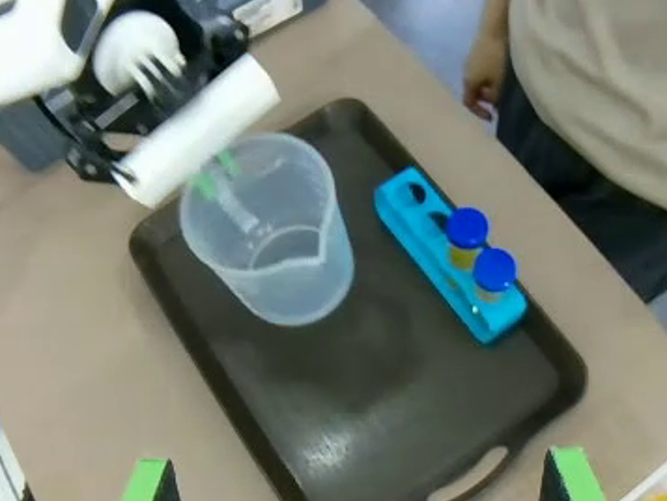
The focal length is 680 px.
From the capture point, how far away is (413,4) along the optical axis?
6.444ft

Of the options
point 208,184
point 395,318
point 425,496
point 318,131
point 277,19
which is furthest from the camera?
point 277,19

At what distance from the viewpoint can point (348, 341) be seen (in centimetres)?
62.4

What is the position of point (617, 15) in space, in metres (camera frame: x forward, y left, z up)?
(0.516, -0.237, 0.200)

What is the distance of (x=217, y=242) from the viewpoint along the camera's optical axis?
0.454 m

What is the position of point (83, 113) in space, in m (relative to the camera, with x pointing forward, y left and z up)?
(0.282, 0.110, 0.061)

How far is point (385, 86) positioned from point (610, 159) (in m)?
0.257

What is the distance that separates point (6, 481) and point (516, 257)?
65.3 centimetres

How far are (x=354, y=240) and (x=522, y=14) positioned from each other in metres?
0.294

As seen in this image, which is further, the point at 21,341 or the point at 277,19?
the point at 277,19

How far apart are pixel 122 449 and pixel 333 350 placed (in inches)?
8.84

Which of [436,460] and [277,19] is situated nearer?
[436,460]

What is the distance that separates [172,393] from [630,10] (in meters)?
0.535

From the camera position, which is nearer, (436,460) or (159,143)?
(159,143)

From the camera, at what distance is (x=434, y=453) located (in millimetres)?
574

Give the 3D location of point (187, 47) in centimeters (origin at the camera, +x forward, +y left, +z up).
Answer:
(31.9, 7.2, 9.9)

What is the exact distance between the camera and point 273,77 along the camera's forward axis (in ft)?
2.507

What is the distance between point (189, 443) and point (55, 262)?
0.256 metres

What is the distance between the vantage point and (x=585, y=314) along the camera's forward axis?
2.005ft

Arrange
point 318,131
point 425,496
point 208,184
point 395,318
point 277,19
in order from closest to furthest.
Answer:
1. point 208,184
2. point 425,496
3. point 395,318
4. point 318,131
5. point 277,19

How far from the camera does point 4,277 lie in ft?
2.299

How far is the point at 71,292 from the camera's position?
682 mm

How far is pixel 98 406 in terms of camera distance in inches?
24.76
